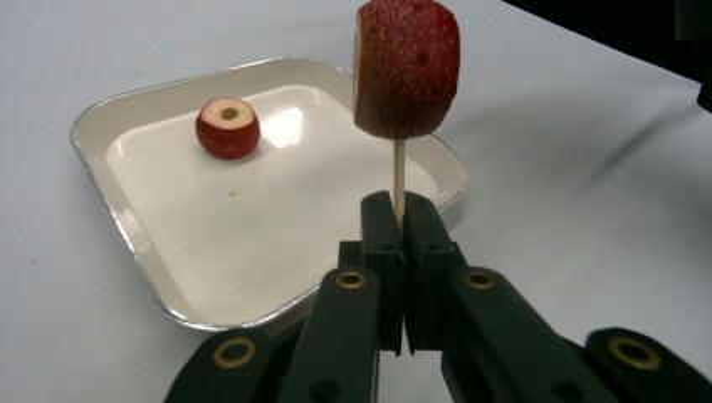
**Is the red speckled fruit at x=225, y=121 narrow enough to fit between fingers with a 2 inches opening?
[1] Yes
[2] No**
[1]

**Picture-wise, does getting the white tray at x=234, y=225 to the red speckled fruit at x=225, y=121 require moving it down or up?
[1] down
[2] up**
[2]

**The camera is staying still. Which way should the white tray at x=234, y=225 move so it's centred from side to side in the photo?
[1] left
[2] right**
[2]

